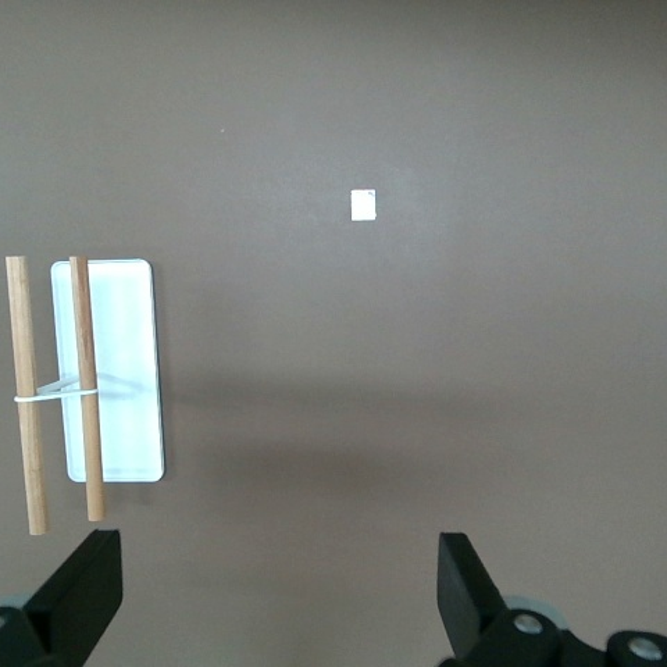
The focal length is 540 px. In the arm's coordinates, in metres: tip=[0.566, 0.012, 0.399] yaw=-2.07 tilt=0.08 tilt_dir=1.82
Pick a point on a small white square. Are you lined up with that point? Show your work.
Small white square: pixel (366, 206)
Going straight down, the gripper lands at: (328, 344)
Offset right in the image ≈ 0.040 m
Offset up in the image ≈ 0.140 m
Image right, in the arm's axes = (cos(yaw), sin(yaw)) = (cos(-2.07), sin(-2.07)) = (-0.479, -0.878)
Image up, in the arm's axes = (-sin(yaw), cos(yaw)) = (0.878, -0.479)
Move = offset right * image right + offset up * image up = 0.040 * (-0.479, -0.878) + 0.140 * (0.878, -0.479) = (0.104, -0.102) m
Goal = tip + move = (0.566, 0.012) + (0.104, -0.102) = (0.670, -0.090) m
Length of the move = sqrt(0.104^2 + (-0.102)^2) = 0.146 m
Lined up (within 0.02 m)? 0.146 >= 0.02, so no
